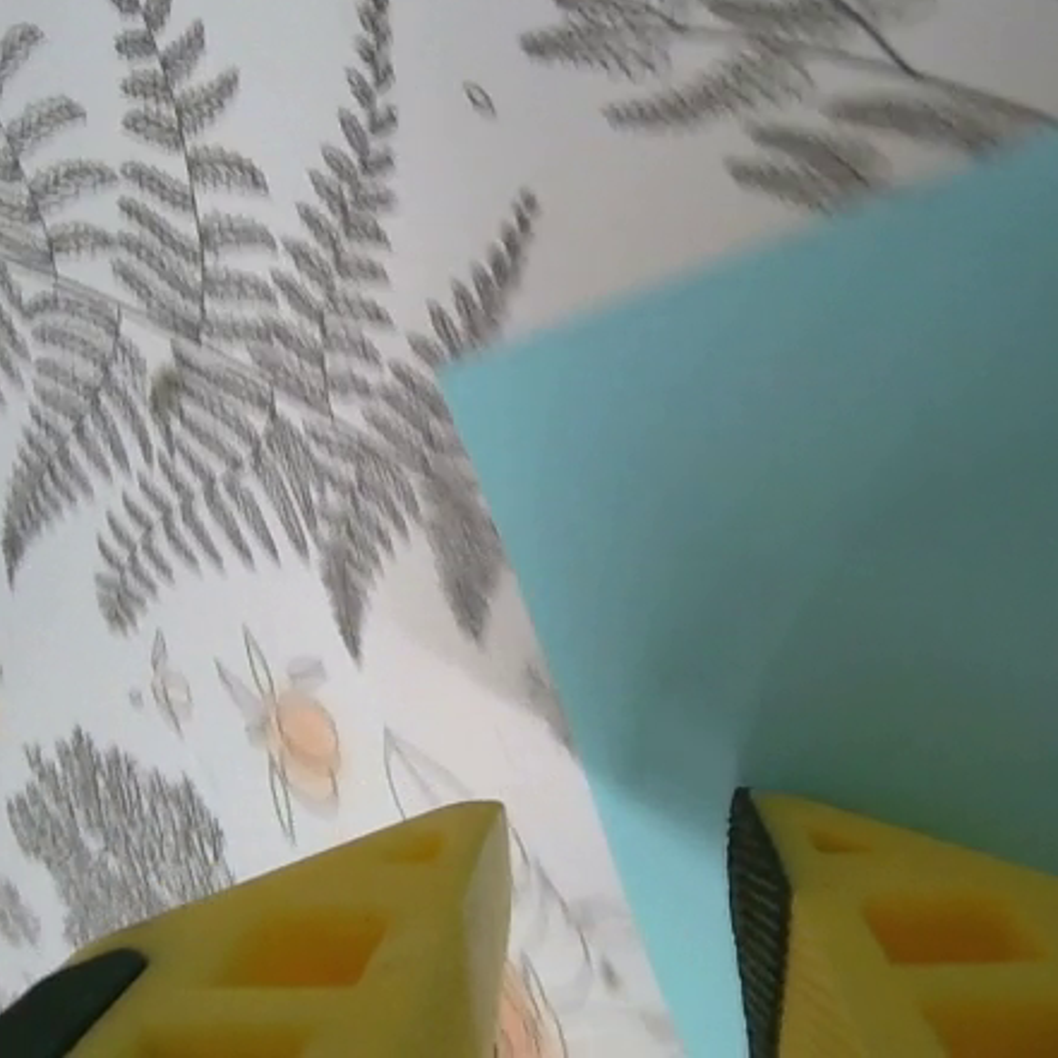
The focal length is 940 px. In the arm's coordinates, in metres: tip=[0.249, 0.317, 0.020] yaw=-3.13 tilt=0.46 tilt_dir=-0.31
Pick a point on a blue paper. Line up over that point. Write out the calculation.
Blue paper: at (951, 517)
Spot straight below the gripper: (666, 780)
Error right in the picture ≈ 0.026 m
Error up in the picture ≈ 0.035 m
Picture right, in the arm's axes = (cos(yaw), sin(yaw)) = (cos(-3.13), sin(-3.13)) = (-1.000, -0.012)
Picture up, in the arm's axes = (-sin(yaw), cos(yaw)) = (0.012, -1.000)
Move = error right × picture right + error up × picture up = 0.026 × (-1.000, -0.012) + 0.035 × (0.012, -1.000) = (-0.026, -0.035) m
Goal = tip + move = (0.249, 0.317) + (-0.026, -0.035) = (0.223, 0.282) m
Length of the move = √((-0.026)² + (-0.035)²) = 0.044 m
Lined up before the move (within 0.02 m)? 0.044 ≥ 0.02, so no
